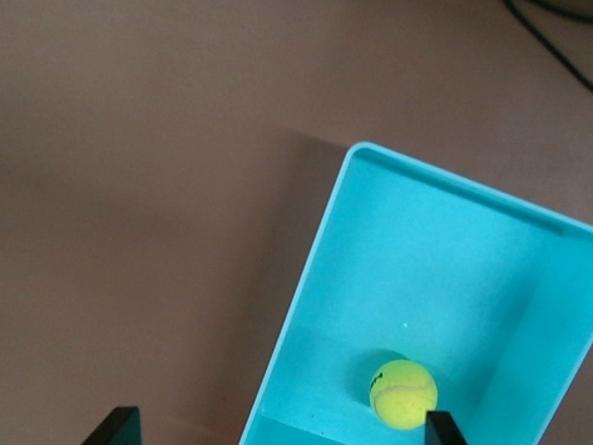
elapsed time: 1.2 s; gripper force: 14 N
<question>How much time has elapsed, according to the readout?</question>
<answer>The elapsed time is 1.2 s.</answer>
<question>In the actual world, the spot at x=345, y=404 is how far from the bin located at x=441, y=268? (Unit: meters) Roughly is fine. Reply in plain English.</question>
<answer>About 0.18m, straight-line.</answer>
<question>I want to know how far the bin located at x=441, y=268 is from the camera. (Unit: meters) Roughly is fine. Reply in plain English.</question>
<answer>Somewhere near 0.48m.</answer>
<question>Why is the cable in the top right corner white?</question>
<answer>The cable in the top right corner is actually black, not white.</answer>
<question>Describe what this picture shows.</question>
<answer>A gripper's dark fingertips show at the bottom edge, near a yellow-green tennis ball lying in a bright blue bin on a plain brown surface, with a black cable in the top right corner.</answer>
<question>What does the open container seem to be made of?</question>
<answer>It seems to be made of plastic.</answer>
